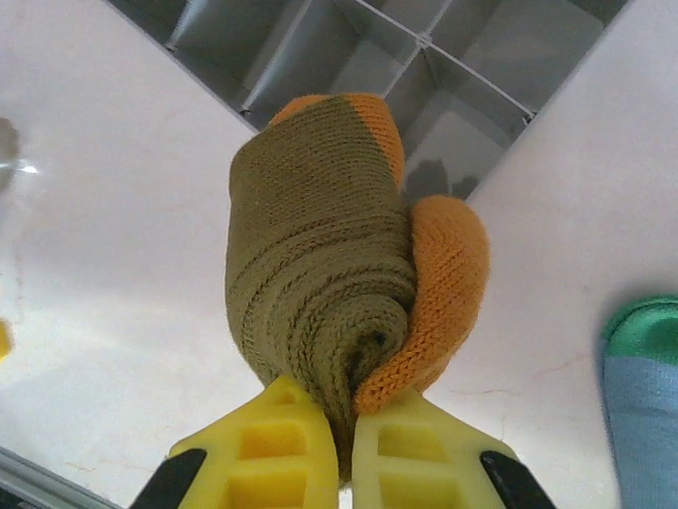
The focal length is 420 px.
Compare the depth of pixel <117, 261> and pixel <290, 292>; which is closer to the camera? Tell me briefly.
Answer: Pixel <290, 292> is the nearer one.
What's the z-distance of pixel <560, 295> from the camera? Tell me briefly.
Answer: 251 mm.
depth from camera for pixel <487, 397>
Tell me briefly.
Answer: It's roughly 273 mm from the lens.
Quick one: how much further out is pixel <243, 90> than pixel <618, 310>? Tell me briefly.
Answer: 45 mm more distance.
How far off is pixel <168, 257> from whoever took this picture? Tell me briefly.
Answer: Its depth is about 346 mm.
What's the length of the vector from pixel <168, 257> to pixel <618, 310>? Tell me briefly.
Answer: The distance is about 323 mm.
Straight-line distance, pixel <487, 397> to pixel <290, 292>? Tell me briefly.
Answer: Somewhere around 230 mm.
